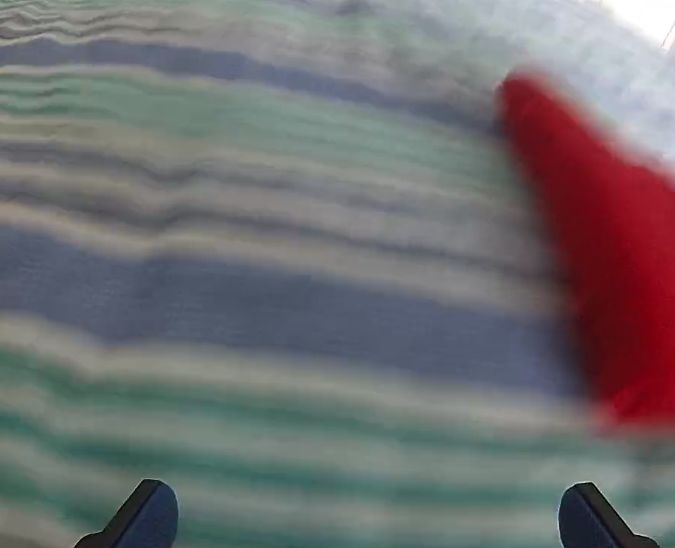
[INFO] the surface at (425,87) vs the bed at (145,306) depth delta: 17cm
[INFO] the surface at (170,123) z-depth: 23cm
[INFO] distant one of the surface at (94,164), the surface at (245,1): the surface at (245,1)
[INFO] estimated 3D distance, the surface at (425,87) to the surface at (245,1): 21cm
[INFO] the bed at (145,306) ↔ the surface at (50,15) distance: 36cm
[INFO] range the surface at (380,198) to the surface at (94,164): 14cm
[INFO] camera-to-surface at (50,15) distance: 32cm
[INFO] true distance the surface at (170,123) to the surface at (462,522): 23cm
